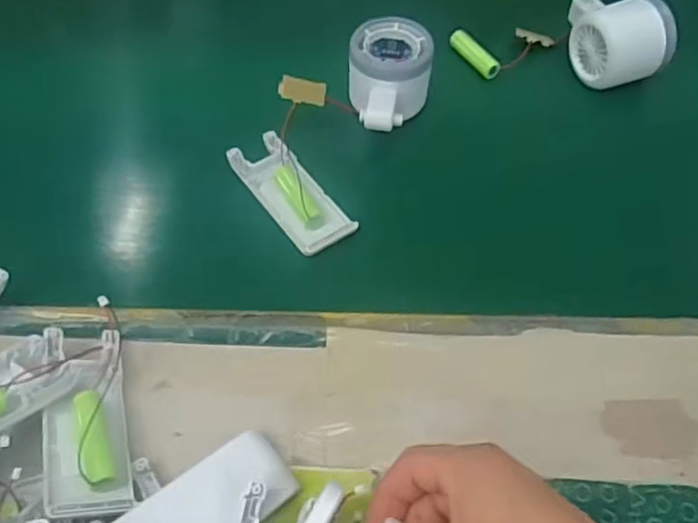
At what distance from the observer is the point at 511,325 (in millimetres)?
385

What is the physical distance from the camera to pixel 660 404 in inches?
13.76

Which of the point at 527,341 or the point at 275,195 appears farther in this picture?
the point at 275,195

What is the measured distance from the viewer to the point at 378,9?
73.1 cm

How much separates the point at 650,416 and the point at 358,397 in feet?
0.499

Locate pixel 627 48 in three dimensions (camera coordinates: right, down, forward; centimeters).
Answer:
(20.3, -15.5, 48.7)

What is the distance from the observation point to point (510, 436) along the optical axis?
339mm

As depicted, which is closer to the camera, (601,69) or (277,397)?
(277,397)

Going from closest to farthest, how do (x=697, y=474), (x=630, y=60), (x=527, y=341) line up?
1. (x=697, y=474)
2. (x=527, y=341)
3. (x=630, y=60)

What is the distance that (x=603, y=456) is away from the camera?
33.4cm

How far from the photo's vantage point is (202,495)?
0.969 ft

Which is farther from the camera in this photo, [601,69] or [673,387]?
[601,69]

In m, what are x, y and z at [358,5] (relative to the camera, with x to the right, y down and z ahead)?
(0.010, -0.284, 0.734)

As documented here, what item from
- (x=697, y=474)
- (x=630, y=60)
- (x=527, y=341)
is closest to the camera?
(x=697, y=474)

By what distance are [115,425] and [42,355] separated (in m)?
0.053

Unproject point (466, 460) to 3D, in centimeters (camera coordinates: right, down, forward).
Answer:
(4.6, 7.8, 25.7)

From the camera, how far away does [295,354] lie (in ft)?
1.197

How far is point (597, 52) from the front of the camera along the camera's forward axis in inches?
19.47

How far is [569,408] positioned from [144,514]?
8.54 inches

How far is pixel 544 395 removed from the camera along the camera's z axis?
35.3 cm

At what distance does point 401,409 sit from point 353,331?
53 millimetres

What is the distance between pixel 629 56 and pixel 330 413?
1.140 ft

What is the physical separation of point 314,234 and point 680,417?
234 mm
